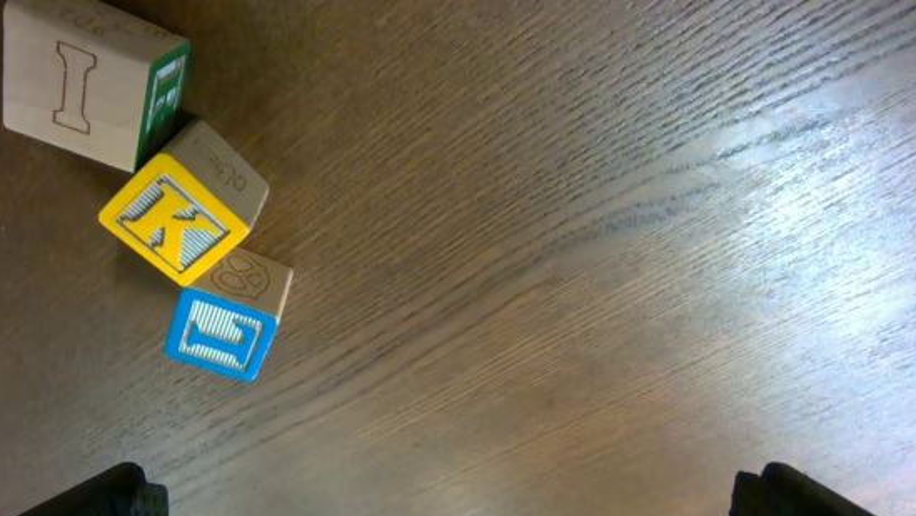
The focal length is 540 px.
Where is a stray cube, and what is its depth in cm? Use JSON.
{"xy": [95, 64], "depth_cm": 12.3}
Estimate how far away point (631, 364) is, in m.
0.23
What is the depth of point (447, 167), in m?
0.17
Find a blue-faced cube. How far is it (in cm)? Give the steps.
Location: (226, 323)
Opposite edges: (210, 368), (248, 253)
Apparent size = sqrt((248 - 210)^2 + (368 - 253)^2) = 121 px
Actual size: about 4.0 cm
Depth = focal length * actual size / apparent size = 540 * 4.0 / 121 = 17.9 cm
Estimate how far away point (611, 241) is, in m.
0.19
